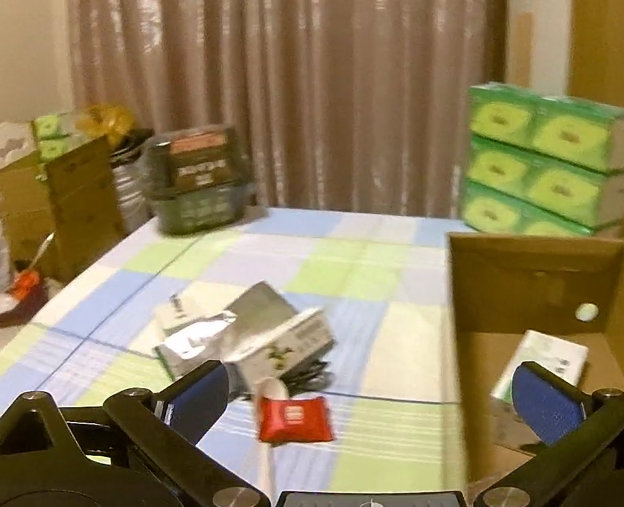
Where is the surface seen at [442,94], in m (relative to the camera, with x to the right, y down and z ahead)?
(0.438, -0.549, 1.479)

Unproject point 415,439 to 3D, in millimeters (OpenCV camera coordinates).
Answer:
(91, 170, 389)

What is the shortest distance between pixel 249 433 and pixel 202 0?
1.585 meters

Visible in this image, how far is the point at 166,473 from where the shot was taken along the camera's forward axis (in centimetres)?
6.5

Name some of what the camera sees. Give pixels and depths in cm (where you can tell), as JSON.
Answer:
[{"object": "silver foil pouch", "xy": [200, 341], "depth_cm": 46.0}, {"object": "cardboard box", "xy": [465, 360]}, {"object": "white carton", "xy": [289, 347], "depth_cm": 47.7}, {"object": "white spoon", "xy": [265, 471], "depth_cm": 37.0}, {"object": "red packet", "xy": [294, 419], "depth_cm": 40.4}]

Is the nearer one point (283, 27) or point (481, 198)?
point (481, 198)

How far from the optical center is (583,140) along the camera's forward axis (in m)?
0.525

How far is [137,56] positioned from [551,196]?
1.723m

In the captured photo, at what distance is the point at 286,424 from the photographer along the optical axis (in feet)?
1.309

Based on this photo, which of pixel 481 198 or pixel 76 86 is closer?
pixel 481 198

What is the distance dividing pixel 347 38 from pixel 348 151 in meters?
0.428

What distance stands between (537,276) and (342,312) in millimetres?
244

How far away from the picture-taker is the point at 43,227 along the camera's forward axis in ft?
4.002

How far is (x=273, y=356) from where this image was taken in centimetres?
46.2

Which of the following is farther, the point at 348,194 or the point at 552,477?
the point at 348,194

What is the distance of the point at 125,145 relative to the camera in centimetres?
163.4

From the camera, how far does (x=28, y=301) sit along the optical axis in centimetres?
106.5

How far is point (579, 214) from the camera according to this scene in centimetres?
55.9
